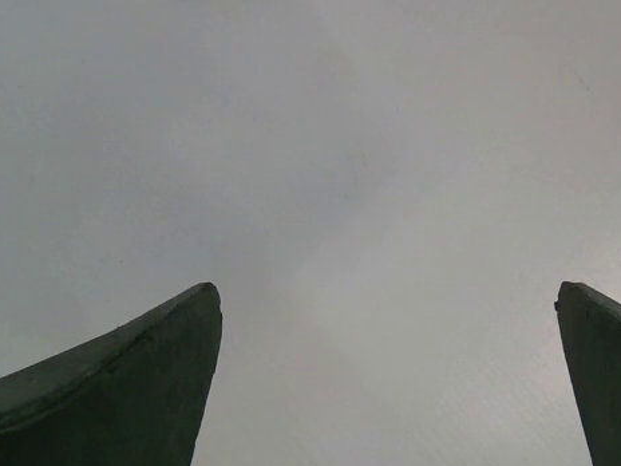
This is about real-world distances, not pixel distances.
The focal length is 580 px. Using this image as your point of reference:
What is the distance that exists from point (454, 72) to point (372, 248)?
0.08 metres

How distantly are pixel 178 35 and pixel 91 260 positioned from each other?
108 mm

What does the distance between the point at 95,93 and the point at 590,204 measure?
0.22m

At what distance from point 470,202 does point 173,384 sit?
0.16 meters

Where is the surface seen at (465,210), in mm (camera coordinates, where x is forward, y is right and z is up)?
(242, 67, 9)

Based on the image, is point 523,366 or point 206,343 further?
point 523,366

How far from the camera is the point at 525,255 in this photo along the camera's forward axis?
239mm

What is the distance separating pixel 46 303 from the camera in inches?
11.22

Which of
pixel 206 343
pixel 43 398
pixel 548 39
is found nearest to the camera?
pixel 43 398

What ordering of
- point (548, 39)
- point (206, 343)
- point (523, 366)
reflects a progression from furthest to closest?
1. point (523, 366)
2. point (548, 39)
3. point (206, 343)

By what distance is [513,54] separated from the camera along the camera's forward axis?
229 millimetres

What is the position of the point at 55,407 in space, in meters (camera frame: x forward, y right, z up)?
(0.083, -0.034, -0.023)

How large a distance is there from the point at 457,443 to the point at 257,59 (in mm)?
191

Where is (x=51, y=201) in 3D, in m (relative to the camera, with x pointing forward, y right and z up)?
(0.277, -0.114, 0.014)

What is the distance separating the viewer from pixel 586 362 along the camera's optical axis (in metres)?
0.12

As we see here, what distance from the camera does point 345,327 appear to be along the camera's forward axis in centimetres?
25.9

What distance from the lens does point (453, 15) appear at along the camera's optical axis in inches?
9.12

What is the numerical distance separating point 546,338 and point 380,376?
76 mm

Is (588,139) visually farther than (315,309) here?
No

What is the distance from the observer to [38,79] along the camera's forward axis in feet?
0.89

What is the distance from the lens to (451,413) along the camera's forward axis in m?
0.26

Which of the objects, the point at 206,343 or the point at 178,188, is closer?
the point at 206,343

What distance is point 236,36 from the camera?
0.25 metres
